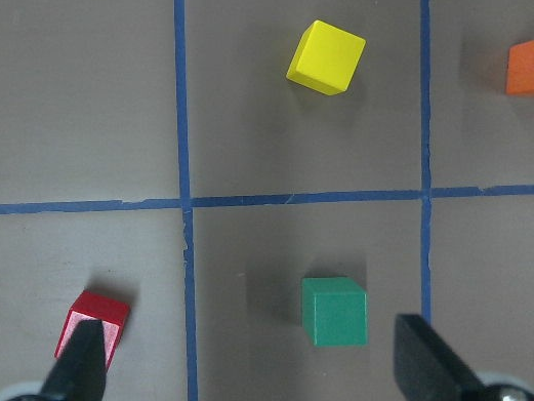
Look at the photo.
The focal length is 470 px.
Give the depth of the red block at (106, 306) relative to the camera. (in inches) Don't use digits.
eighteen inches

Would a 6 inches slot accommodate the green block at (334, 312) widthwise? Return a boolean.
true

